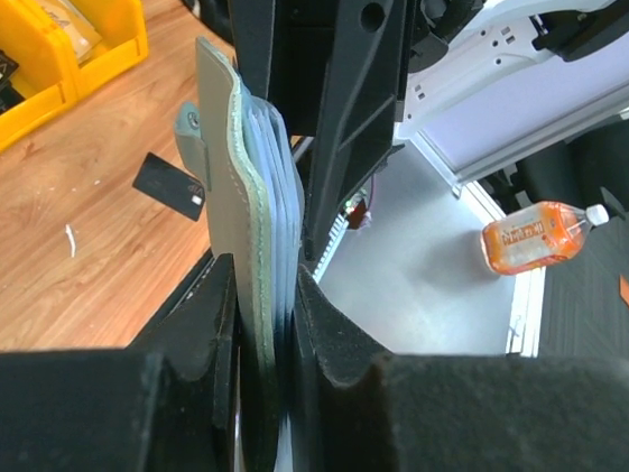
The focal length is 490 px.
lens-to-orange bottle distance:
32.4 inches
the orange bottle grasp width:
4.2 inches
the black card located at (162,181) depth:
22.0 inches
